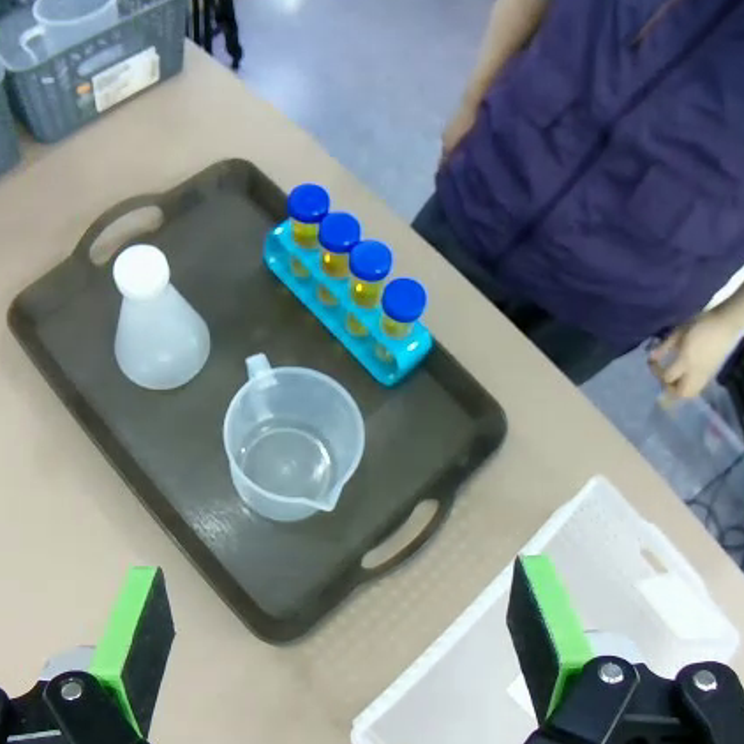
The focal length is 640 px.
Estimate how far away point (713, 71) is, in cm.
43.4
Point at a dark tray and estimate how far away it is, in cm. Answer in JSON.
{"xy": [432, 427], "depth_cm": 56.5}
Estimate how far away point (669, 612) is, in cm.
50.9
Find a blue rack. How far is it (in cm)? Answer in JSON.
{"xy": [386, 357], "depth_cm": 54.5}
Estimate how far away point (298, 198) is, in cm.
50.1
